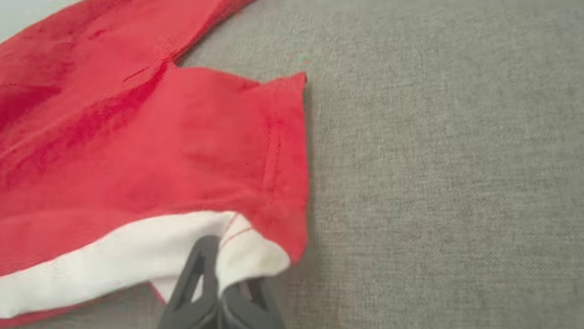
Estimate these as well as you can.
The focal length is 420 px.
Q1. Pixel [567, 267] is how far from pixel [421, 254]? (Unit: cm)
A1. 3.9 cm

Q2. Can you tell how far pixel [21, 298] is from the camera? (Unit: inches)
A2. 6.0 in

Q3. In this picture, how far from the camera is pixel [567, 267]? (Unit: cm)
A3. 12.3 cm

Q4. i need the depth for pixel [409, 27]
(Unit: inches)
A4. 8.5 in

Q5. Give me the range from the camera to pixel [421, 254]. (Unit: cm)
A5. 13.8 cm

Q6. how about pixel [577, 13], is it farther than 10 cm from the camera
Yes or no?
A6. yes

